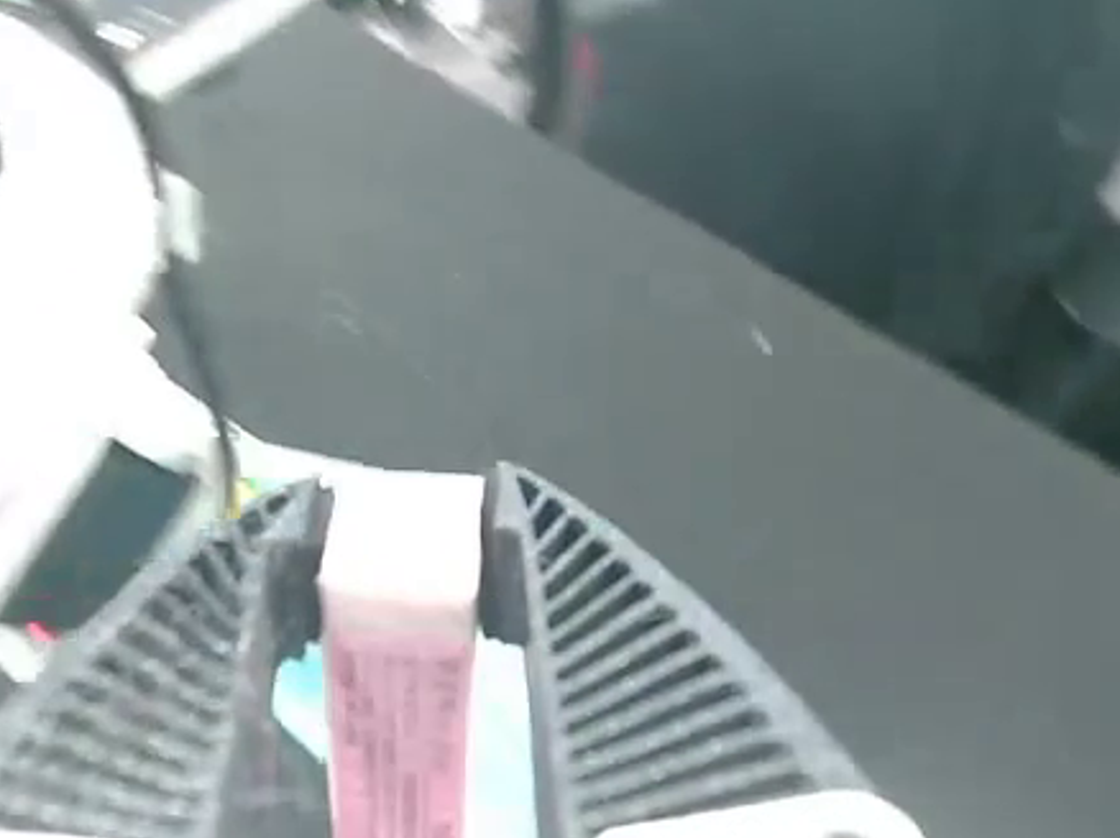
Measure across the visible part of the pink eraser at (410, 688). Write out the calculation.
Physical size ≈ 1.6 cm
Endpoints: (324, 684), (470, 692)
Size in the image = √((470 - 324)² + (692 - 684)²) = 146 px
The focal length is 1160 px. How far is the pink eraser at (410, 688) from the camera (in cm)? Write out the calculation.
Depth = focal length × physical size / size in the image = 1160 × 1.6 / 146 = 12.7 cm
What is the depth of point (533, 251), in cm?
52.6
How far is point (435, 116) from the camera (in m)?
0.604
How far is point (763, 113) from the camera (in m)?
0.712
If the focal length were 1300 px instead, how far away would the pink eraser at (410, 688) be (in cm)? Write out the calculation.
Depth = focal length × physical size / size in the image = 1300 × 1.6 / 146 = 14.2 cm
